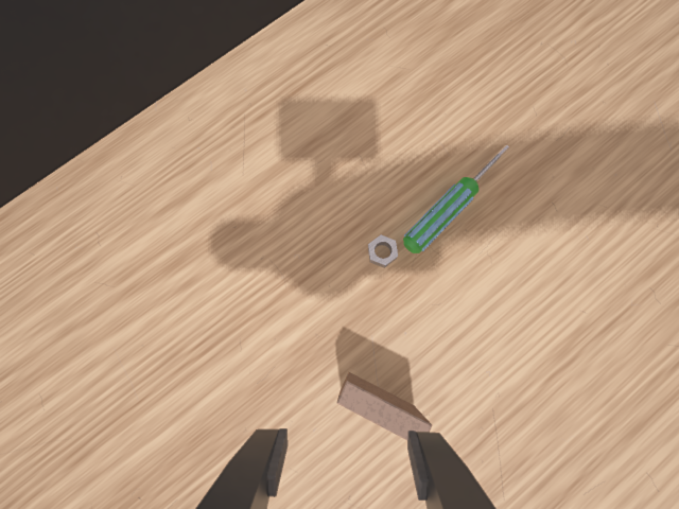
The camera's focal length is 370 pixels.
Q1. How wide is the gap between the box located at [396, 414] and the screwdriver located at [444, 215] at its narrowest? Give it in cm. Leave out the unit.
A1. 9.2

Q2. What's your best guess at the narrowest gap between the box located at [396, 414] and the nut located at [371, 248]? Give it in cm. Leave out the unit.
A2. 7.6

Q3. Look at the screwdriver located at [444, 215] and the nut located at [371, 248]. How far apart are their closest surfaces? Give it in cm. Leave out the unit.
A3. 0.5

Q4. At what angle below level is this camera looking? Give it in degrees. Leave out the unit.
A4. 77

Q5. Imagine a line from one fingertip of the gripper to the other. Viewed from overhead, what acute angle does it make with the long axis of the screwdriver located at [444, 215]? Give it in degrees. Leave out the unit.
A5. 46

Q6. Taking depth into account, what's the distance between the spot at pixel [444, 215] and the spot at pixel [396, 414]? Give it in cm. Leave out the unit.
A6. 13.5

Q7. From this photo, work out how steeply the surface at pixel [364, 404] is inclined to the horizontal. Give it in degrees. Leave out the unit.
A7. 0

